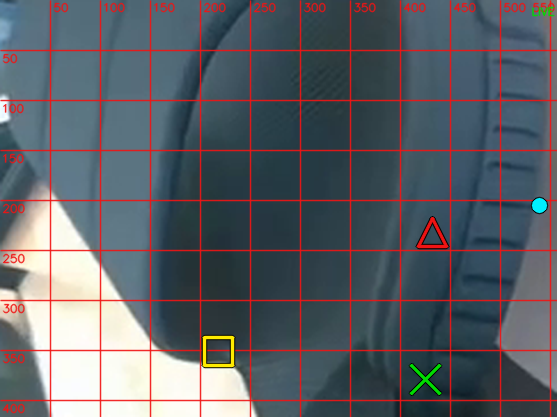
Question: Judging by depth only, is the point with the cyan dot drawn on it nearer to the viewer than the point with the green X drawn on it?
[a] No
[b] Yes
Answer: a

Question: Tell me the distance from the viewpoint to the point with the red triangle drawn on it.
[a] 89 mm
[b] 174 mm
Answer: a

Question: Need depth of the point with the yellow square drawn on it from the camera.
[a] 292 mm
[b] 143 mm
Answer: b

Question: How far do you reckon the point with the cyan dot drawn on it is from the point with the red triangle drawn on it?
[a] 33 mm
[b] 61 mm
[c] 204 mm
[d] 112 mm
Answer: b

